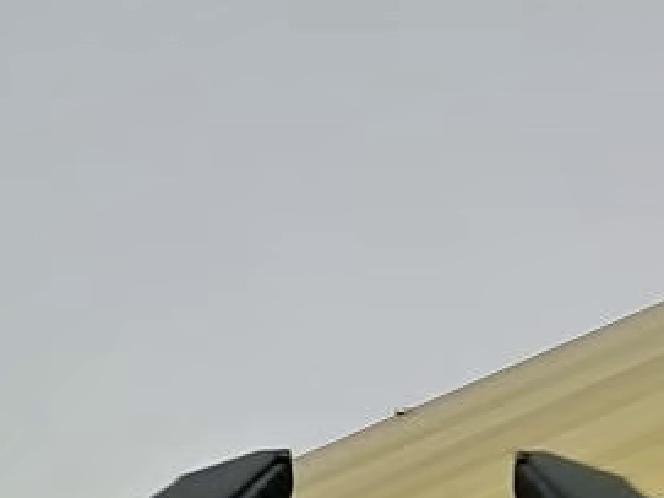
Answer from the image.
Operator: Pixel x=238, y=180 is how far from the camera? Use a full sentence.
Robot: Measured from the camera, pixel x=238, y=180 is 0.787 metres away.
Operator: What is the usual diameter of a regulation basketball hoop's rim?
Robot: 18 inches (about 46 cm)
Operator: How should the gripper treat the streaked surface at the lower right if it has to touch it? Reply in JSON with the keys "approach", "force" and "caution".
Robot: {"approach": "move in slowly with the fingertips", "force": "light", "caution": "avoid dragging the fingers, which could scratch it"}
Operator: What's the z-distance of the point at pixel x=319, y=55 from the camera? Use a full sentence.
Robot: Looking through the camera, the point at pixel x=319, y=55 is about 0.780 metres away.
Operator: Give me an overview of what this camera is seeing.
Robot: Most of the view is a plain, pale grey surface. A tan, streaked surface that looks like wood fills the lower right, meeting the grey along a slanted edge. Two dark gripper fingertips poke in at the bottom, with nothing held between them.
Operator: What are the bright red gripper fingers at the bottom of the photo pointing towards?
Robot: The fingers are dark grey or black, not red; they point up into the view.
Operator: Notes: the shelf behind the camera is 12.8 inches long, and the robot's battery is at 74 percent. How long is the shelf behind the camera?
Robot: 12.8 inches
